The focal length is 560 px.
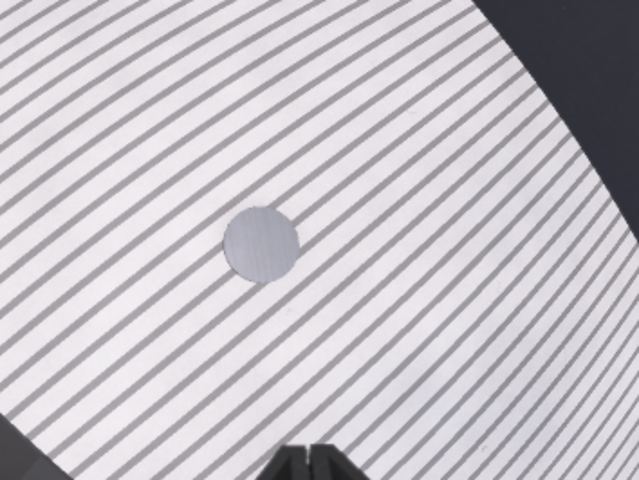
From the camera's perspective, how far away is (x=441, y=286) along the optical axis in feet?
0.674

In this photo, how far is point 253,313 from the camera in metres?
0.182

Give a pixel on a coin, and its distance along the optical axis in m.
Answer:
[260, 244], 0.184 m

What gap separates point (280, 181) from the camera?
0.631 feet

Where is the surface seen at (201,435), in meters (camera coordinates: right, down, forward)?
(-0.037, 0.062, 0.169)

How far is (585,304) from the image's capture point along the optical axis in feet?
0.749

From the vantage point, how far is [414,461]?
19.1cm

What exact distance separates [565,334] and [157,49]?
0.643 ft

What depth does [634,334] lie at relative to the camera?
23.6 cm

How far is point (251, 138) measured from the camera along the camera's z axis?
0.630 feet

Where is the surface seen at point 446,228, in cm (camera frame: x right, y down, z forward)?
(4.8, -0.5, 21.0)

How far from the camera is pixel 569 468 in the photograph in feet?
0.698
